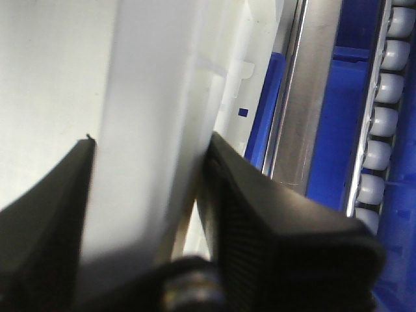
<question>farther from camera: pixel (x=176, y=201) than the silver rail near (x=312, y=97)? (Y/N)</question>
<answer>N</answer>
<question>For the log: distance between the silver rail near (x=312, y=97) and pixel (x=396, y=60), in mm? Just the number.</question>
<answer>101</answer>
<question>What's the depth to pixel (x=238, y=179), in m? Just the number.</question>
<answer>0.084</answer>
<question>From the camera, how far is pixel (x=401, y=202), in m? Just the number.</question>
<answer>0.284</answer>
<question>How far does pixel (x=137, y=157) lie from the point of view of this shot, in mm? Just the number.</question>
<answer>83</answer>
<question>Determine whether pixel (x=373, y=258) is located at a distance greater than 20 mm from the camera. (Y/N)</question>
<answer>Y</answer>
